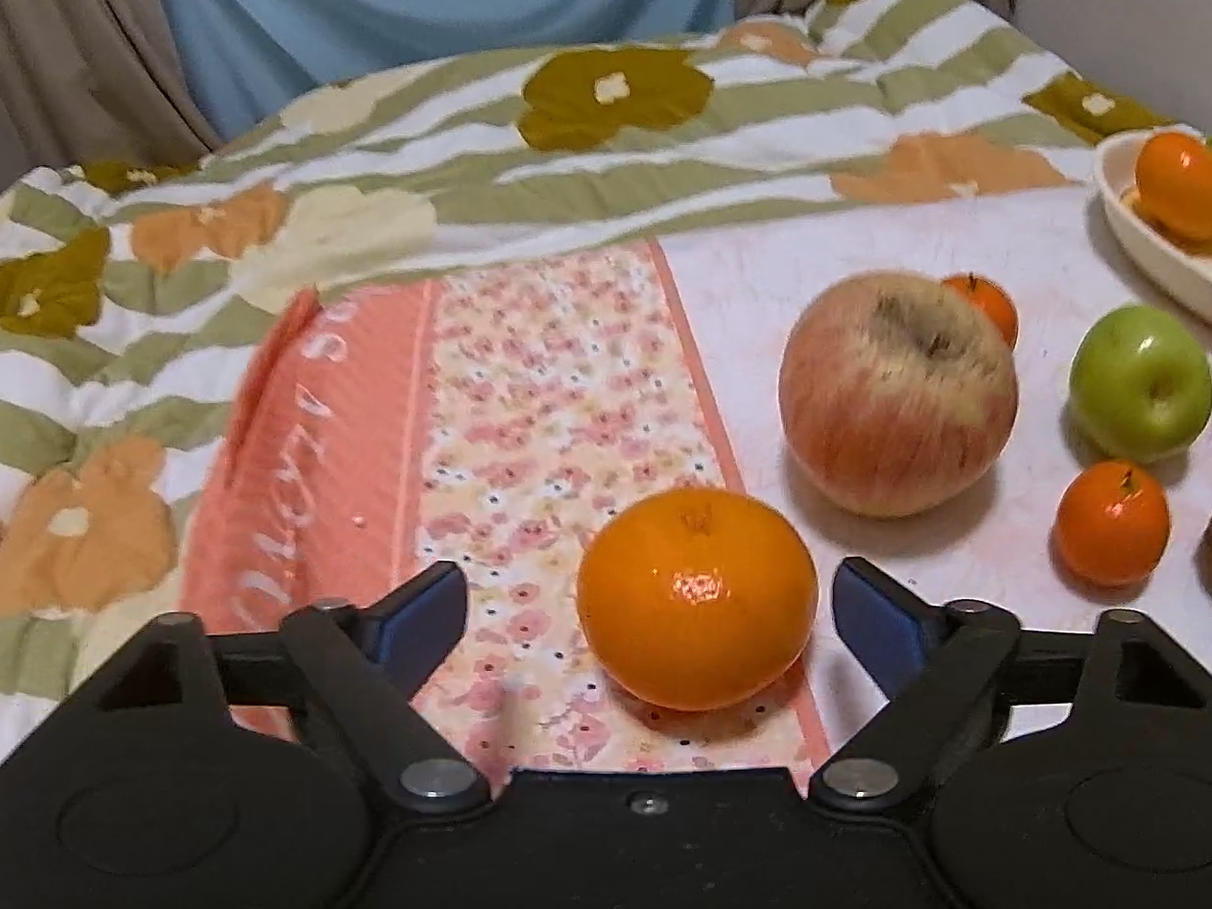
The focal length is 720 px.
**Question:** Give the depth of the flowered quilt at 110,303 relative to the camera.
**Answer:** 69.3cm

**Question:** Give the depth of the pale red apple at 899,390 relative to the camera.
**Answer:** 17.1cm

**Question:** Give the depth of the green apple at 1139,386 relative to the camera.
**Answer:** 18.7cm

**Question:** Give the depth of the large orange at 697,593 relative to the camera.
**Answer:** 15.0cm

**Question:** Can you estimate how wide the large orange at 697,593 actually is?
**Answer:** 5.5cm

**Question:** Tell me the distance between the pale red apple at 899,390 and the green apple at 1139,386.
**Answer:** 9.3cm

